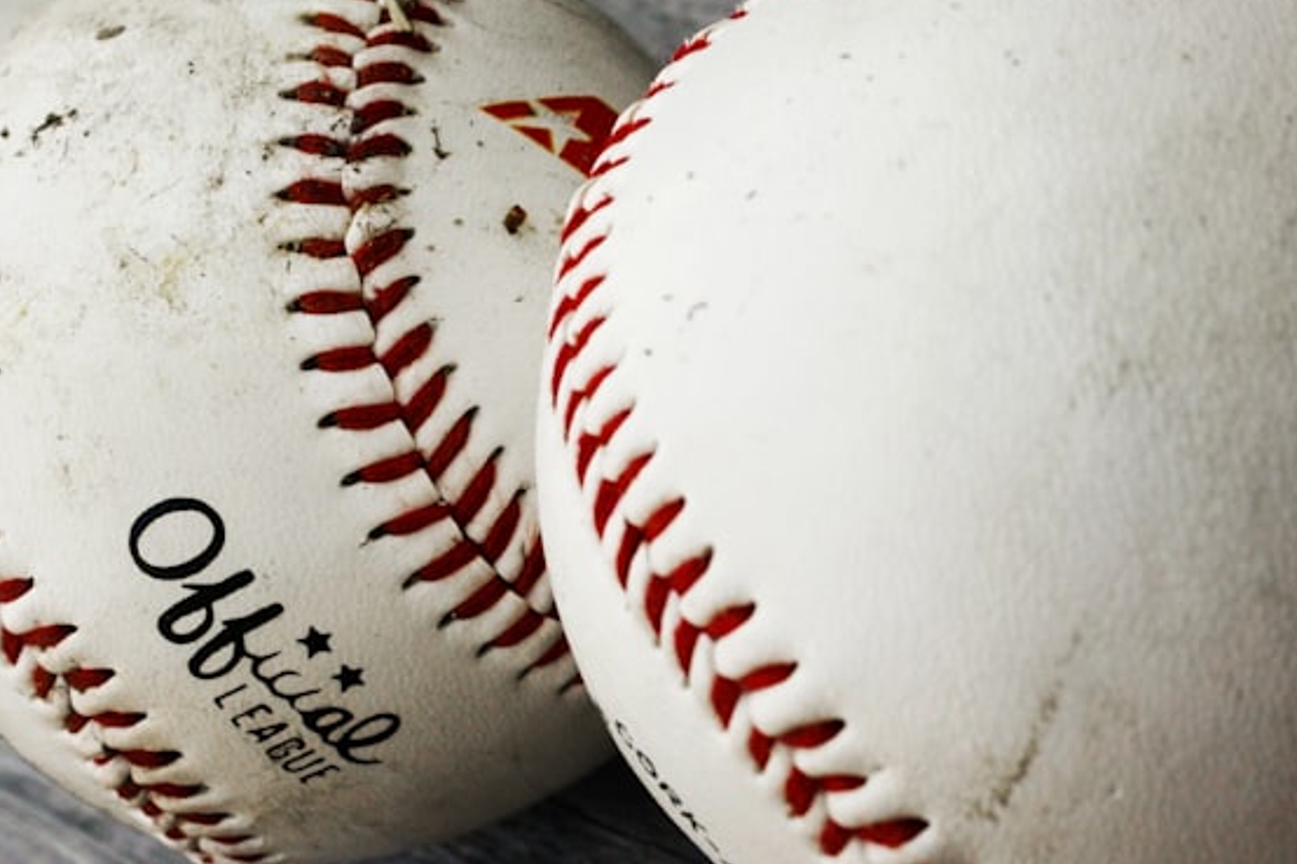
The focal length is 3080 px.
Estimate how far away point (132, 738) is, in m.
0.242
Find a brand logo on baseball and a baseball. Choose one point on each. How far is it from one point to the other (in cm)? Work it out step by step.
Brand logo on baseball: pixel (256, 649), depth ≈ 23.6 cm
Baseball: pixel (244, 385), depth ≈ 23.3 cm
Difference in the image plane ≈ 2.0 cm
Depth difference = 23.6 - 23.3 = 0.3 cm
Straight-line distance = sqrt(difference in the image plane^2 + depth difference^2) = sqrt(2.0^2 + 0.3^2) = 2.0 cm
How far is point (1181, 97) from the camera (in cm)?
20.7
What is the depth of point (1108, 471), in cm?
20.1
